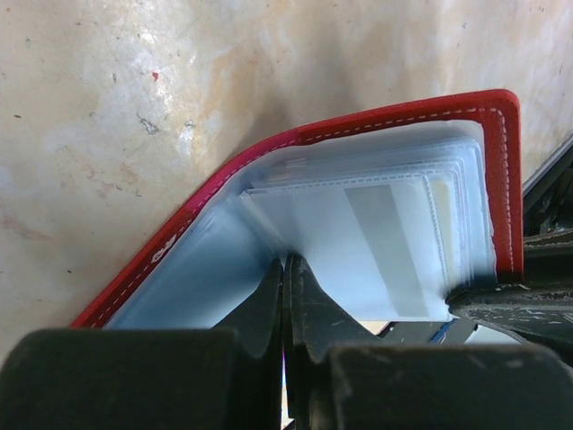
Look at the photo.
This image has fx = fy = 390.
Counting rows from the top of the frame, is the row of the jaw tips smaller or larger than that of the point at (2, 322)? Smaller
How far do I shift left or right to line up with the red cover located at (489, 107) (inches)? Right: 1.9 inches
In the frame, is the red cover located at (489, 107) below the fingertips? No
